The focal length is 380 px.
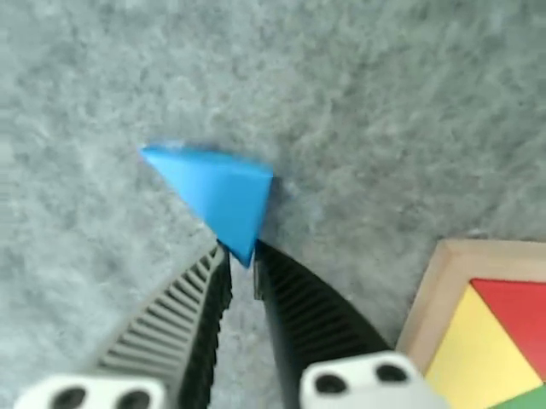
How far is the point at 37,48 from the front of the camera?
0.301 ft

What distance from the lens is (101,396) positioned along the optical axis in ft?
0.224

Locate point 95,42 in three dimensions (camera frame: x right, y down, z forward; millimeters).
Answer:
(-42, -39, 91)

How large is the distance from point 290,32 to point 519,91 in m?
0.062

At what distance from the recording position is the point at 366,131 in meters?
0.105

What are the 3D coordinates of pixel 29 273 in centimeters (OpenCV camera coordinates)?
(-7.9, 2.2, 12.5)

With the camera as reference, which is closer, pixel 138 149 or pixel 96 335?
pixel 138 149

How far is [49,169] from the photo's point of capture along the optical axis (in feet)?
0.351

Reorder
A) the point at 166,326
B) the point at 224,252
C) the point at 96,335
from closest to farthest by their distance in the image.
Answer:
the point at 166,326 < the point at 224,252 < the point at 96,335

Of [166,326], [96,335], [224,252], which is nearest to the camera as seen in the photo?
[166,326]

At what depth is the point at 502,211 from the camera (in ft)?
0.390

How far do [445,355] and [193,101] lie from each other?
0.399 ft

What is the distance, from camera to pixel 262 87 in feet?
0.322

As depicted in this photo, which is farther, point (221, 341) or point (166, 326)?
point (221, 341)

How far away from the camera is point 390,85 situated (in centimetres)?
9.9

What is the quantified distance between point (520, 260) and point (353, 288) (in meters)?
0.051

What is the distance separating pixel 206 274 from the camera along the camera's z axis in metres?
0.103

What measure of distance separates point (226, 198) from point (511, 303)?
0.099 meters

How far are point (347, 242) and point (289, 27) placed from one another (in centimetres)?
6.6

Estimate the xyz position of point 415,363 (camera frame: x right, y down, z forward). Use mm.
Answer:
(52, 57, 140)

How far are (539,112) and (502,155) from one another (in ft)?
0.046

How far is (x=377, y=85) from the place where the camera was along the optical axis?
0.099 meters

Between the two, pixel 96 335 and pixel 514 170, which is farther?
pixel 96 335
